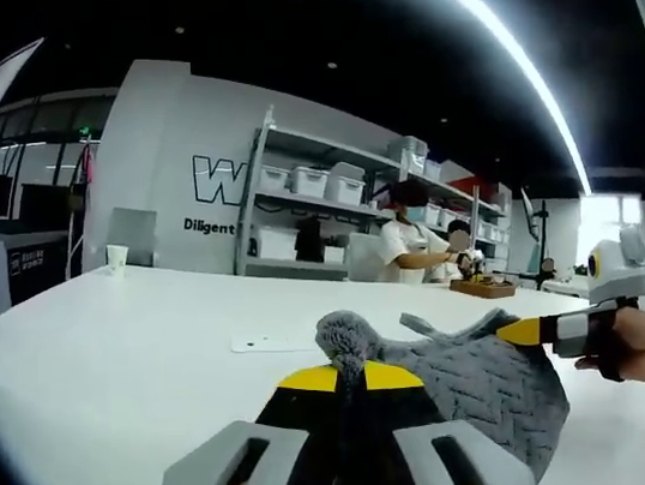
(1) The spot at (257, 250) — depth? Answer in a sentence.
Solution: The spot at (257, 250) appears at a camera distance of 219.6 cm.
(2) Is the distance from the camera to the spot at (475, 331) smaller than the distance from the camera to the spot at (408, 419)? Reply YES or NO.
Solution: NO
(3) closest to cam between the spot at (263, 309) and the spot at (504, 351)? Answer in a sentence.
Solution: Out of the spot at (263, 309) and the spot at (504, 351), closest to the camera is the spot at (504, 351).
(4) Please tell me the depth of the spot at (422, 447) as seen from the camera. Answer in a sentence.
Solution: The spot at (422, 447) has a depth from the camera of 4.7 cm.
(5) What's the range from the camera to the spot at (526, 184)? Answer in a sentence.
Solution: The scene depth at the spot at (526, 184) is 394.4 cm.
